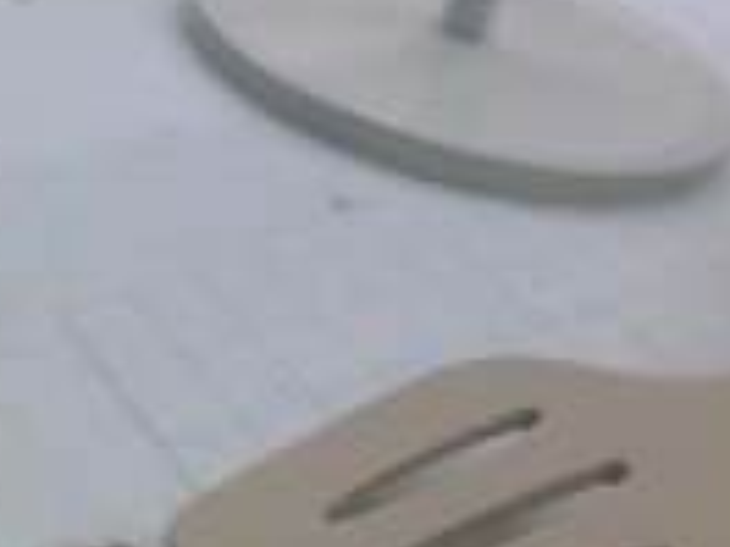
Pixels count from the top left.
depth from camera for the point at column 434, row 483
=> Roughly 24.7 centimeters.
distance from the point at column 434, row 483 to the point at column 24, row 384?
=> Roughly 8.7 centimeters.
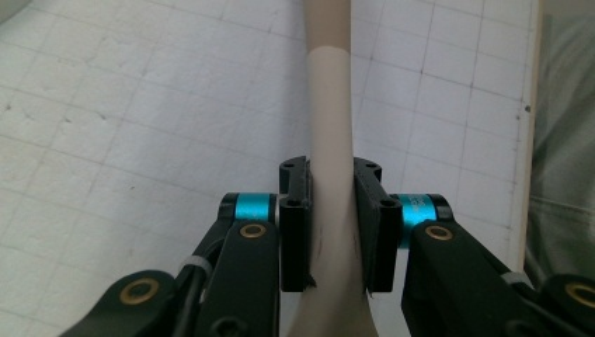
depth from camera for the point at column 369, row 83
=> Roughly 13.7 centimeters.
distance from the utensil @ column 330, row 127 to the point at column 54, row 218?
=> Roughly 11.3 centimeters.
